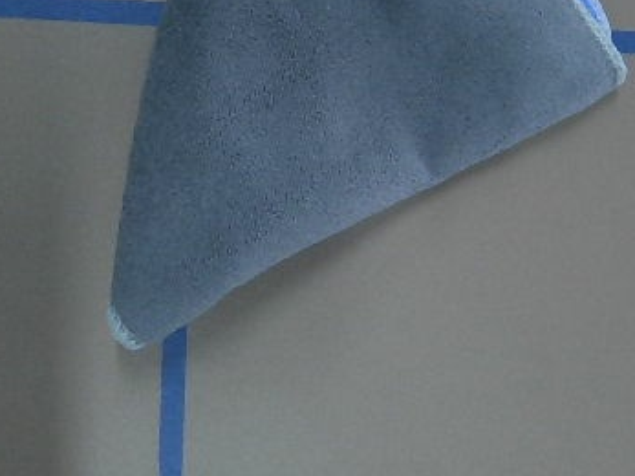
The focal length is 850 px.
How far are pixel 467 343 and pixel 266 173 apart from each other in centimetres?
11.6

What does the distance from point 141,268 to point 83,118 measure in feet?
0.237

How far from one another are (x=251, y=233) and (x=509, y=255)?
11.8cm

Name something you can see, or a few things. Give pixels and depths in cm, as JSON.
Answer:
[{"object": "towel", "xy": [346, 116], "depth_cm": 34.8}]

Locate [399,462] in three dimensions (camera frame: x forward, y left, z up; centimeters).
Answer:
(36.5, -3.6, -9.7)

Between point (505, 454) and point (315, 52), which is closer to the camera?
point (315, 52)

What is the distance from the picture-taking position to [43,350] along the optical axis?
351mm

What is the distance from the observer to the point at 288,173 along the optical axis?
339 millimetres

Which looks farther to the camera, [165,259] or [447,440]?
[447,440]

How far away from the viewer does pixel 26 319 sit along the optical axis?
350 millimetres

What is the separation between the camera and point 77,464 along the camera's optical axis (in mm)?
352

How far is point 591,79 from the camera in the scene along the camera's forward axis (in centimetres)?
36.2

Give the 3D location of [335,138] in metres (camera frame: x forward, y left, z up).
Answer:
(0.346, -0.007, 0.041)

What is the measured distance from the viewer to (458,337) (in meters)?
0.368

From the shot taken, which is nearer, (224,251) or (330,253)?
(224,251)

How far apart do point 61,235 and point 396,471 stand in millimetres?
174

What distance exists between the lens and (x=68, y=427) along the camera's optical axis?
13.85 inches

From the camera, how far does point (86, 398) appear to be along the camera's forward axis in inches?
13.88
